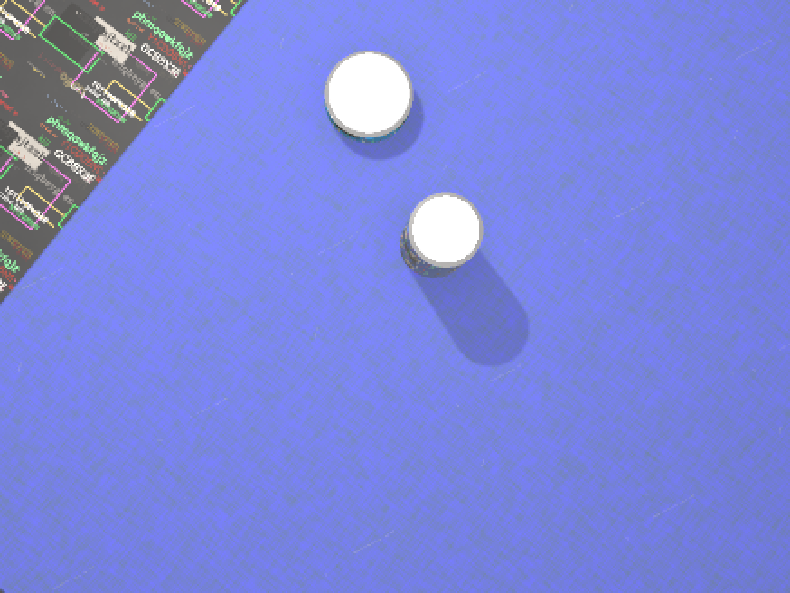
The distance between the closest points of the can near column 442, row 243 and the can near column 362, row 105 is 80 millimeters.
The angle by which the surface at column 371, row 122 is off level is 1 degree.
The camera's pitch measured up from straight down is 5 degrees.
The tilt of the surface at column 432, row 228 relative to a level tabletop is 0 degrees.
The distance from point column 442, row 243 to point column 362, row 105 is 179 millimeters.
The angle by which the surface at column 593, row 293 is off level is 0 degrees.
